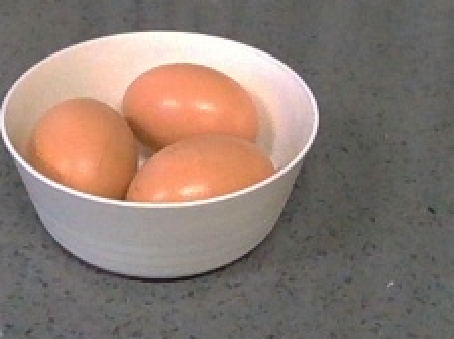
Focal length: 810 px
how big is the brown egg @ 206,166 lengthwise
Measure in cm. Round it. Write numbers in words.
Five centimetres.
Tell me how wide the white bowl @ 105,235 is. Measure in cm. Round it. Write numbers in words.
Eleven centimetres.
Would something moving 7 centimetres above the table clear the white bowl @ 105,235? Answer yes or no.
Yes.
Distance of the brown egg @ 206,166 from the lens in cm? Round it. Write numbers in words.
Twenty-seven centimetres.
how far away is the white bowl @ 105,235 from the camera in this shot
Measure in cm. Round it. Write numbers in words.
Twenty-seven centimetres.
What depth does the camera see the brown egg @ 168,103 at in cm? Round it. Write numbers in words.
Thirty-two centimetres.
